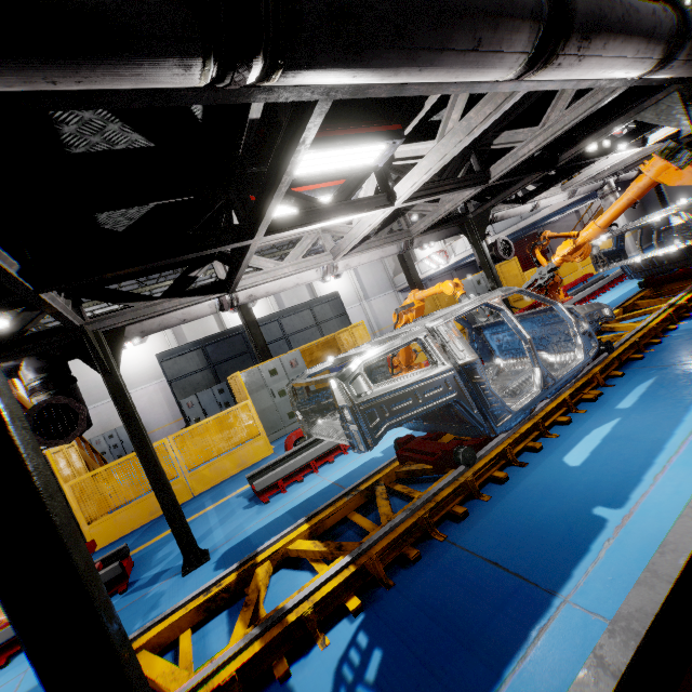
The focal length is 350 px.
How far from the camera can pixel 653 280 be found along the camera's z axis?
8109 millimetres

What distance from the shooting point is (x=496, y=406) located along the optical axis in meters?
3.65

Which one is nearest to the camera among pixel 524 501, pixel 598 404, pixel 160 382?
pixel 524 501

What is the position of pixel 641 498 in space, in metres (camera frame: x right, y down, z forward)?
(2.31, 1.20, 2.71)

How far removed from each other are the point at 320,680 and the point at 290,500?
323 centimetres

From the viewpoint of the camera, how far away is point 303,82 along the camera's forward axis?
1629mm

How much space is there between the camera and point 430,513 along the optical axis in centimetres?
350

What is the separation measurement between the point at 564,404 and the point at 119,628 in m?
4.91

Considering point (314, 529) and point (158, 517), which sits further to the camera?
point (158, 517)

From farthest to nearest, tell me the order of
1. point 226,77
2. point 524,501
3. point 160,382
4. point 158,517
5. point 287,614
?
point 160,382 → point 158,517 → point 524,501 → point 287,614 → point 226,77

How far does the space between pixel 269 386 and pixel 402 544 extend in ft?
25.0

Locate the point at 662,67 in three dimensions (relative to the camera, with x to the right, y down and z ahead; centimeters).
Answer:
(296, -260, 323)

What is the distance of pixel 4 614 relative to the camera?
171 inches

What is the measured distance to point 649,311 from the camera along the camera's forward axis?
6902 mm

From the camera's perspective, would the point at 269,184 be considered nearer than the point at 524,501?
Yes

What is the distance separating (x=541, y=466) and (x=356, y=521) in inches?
82.5

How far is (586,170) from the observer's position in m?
9.37

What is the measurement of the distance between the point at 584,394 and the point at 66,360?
7.05 m

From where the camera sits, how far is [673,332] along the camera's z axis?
5.70m

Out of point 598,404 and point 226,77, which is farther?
point 598,404

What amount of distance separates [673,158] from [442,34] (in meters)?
2.89

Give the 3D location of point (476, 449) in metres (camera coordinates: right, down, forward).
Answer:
(1.50, 1.19, 3.97)

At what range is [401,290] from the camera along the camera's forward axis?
33.9 m
